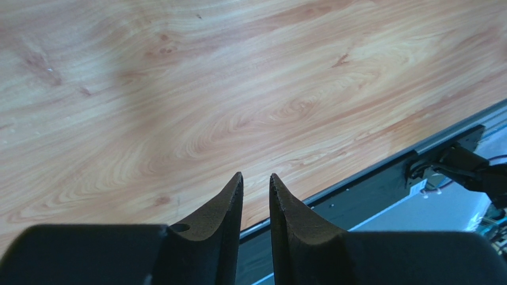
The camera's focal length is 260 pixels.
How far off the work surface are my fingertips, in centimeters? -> 13.4 cm
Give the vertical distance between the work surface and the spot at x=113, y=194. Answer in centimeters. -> 0.0 cm
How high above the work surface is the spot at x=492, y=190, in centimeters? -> 10.9 cm
